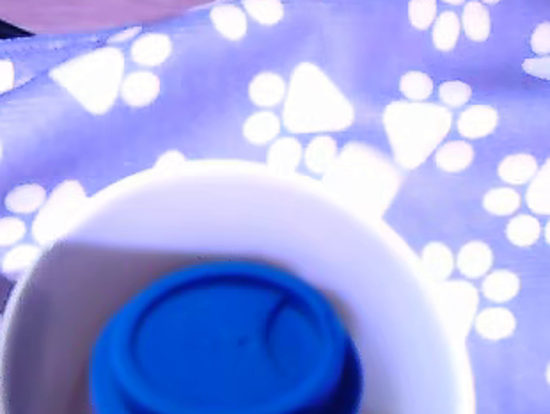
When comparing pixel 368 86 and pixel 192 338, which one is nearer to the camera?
pixel 192 338

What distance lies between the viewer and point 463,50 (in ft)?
0.854

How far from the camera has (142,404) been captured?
91 millimetres

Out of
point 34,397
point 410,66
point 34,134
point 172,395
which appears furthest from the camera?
point 410,66

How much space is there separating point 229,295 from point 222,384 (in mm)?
16

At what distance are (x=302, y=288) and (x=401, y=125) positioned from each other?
14.9 centimetres

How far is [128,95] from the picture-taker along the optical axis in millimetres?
218

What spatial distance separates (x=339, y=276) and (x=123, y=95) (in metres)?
0.089

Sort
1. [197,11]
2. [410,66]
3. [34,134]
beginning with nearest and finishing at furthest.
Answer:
[34,134]
[197,11]
[410,66]

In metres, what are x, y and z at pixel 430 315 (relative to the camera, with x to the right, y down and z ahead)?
(0.028, 0.020, 0.148)

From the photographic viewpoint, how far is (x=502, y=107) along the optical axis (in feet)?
0.826

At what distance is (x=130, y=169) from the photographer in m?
0.229

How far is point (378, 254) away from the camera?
154 millimetres

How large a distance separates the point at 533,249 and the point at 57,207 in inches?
5.55

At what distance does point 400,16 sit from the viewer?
0.833ft

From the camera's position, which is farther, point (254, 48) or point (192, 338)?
point (254, 48)

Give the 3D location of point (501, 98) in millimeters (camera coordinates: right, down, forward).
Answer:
(67, -32, 253)

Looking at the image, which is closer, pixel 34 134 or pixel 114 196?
pixel 114 196

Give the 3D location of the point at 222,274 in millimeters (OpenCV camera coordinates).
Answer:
(-7, 9, 109)

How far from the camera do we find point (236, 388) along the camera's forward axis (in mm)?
95

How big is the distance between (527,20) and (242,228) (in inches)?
5.95

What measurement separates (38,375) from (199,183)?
0.047 meters

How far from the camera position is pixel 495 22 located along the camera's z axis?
10.49 inches
